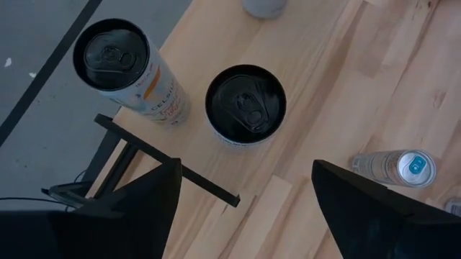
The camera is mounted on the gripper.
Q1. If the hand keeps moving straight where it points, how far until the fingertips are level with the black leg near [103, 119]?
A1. Roughly 0.172 metres.

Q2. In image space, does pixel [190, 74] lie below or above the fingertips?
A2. Pixel [190, 74] appears above the fingertips in the photo.

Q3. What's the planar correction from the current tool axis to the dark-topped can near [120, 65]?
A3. I'd say 0.089 metres to the left and 0.043 metres up.

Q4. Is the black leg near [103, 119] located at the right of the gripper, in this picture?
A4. No

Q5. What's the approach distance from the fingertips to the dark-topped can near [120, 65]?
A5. It's 0.072 metres.

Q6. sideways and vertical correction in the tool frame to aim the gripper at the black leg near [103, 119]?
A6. To line the gripper up with the black leg near [103, 119] in its own frame, it should move 0.167 metres to the left and 0.027 metres down.

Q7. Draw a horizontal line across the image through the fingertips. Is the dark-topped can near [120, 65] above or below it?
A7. In the image, the dark-topped can near [120, 65] is above the fingertips.

